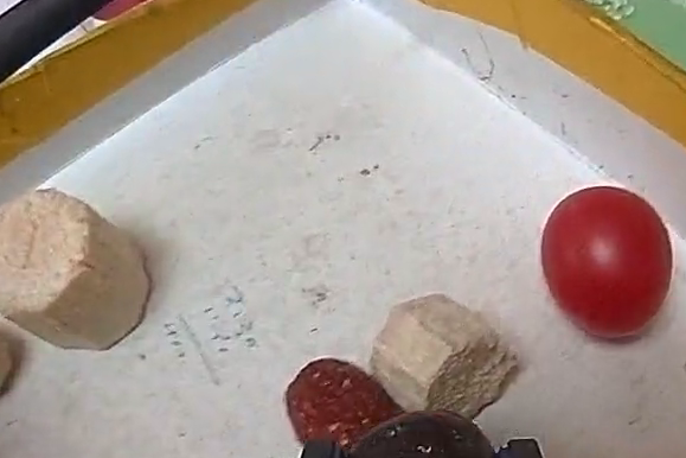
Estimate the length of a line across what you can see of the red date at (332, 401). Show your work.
Real span ≈ 2.0 cm
Edge pixels: (290, 425), (375, 377)
Span in pixels = sqrt((375 - 290)^2 + (425 - 377)^2) = 98 px
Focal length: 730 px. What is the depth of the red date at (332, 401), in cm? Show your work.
Distance from the camera = focal length * real span / span in pixels = 730 * 2.0 / 98 = 14.9 cm
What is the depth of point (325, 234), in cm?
18.2
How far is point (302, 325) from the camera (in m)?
0.169
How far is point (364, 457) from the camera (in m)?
0.115
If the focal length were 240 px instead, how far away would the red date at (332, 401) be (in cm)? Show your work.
Distance from the camera = focal length * real span / span in pixels = 240 * 2.0 / 98 = 4.9 cm
